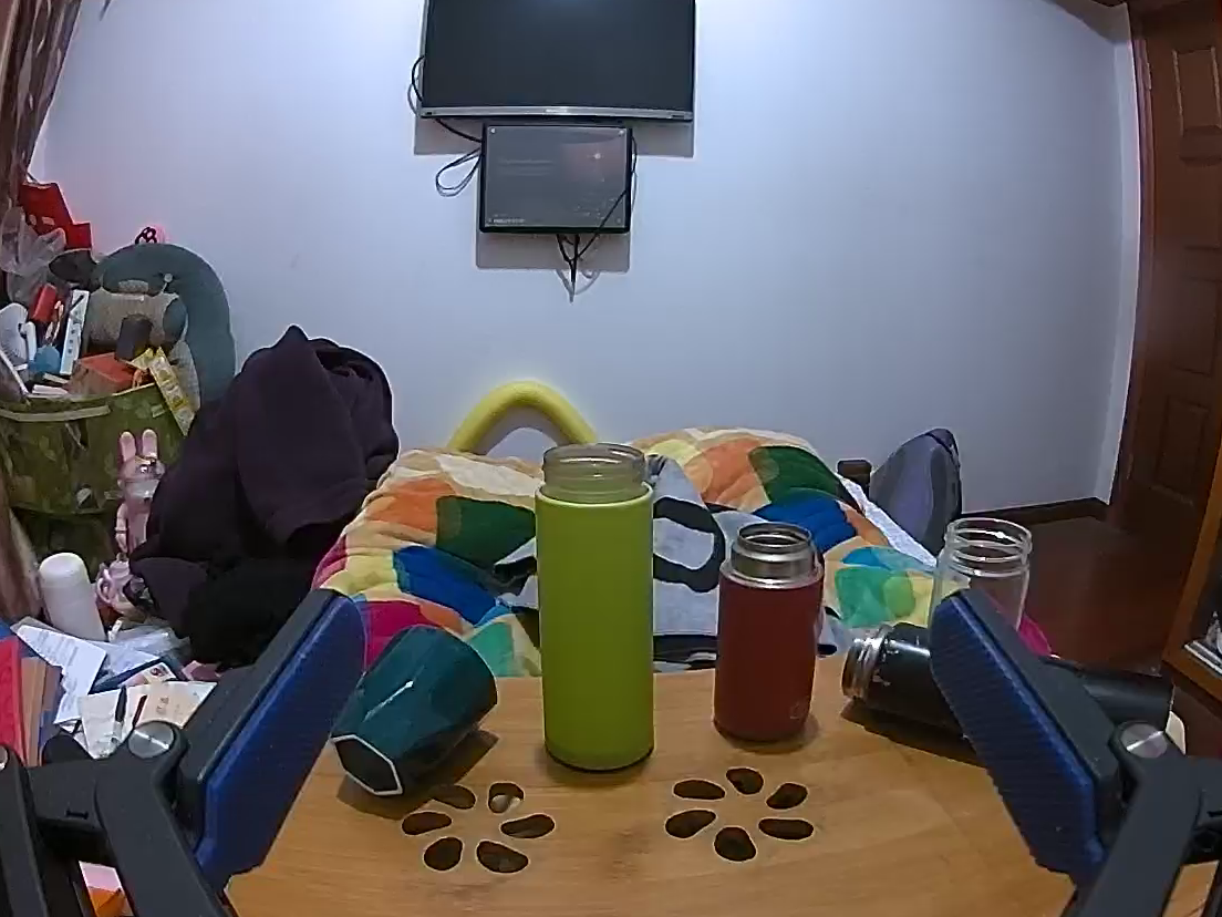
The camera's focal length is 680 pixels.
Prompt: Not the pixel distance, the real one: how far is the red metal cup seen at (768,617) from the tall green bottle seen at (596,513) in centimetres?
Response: 11.9 centimetres.

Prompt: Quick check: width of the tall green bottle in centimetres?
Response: 5.9 centimetres.

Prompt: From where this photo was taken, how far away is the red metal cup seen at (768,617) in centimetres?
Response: 36.3 centimetres.

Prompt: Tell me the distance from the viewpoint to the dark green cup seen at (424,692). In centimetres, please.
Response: 32.5 centimetres.

